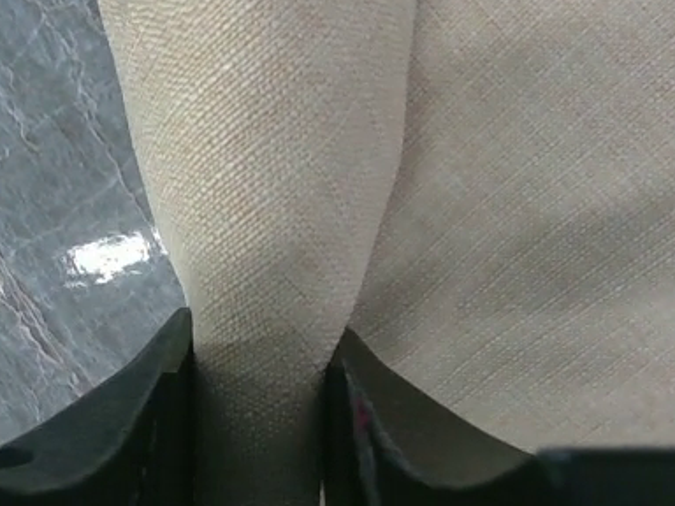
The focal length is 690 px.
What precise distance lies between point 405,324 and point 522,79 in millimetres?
56

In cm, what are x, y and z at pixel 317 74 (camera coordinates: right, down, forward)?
(-0.3, -2.6, 10.1)

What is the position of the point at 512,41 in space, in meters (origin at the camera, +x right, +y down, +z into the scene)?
(0.033, -0.040, 0.131)

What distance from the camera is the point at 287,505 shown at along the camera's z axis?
0.115 m

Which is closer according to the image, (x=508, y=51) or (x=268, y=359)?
(x=268, y=359)

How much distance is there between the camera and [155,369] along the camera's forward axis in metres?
0.105

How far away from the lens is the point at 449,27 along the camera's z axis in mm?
131

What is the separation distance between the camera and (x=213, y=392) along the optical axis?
0.111 m

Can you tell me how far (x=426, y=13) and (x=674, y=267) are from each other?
7.1 centimetres

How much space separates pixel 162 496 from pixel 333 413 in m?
0.029

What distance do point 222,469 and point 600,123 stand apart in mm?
94

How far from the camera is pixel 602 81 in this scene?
0.133 m

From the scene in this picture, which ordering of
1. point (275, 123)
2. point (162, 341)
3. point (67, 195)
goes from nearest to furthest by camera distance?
point (275, 123), point (162, 341), point (67, 195)

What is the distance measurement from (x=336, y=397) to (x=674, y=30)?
90 millimetres

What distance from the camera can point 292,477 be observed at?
4.50 inches

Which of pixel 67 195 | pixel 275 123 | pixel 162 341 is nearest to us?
pixel 275 123

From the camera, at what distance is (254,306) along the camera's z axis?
0.107 m

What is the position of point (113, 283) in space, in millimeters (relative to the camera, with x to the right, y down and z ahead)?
(-52, 7, 154)

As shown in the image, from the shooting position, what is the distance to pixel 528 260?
14.6cm

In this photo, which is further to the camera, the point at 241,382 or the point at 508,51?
the point at 508,51

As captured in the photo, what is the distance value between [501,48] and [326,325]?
63mm

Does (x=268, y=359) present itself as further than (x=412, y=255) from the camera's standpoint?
No

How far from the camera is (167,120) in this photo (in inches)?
3.99
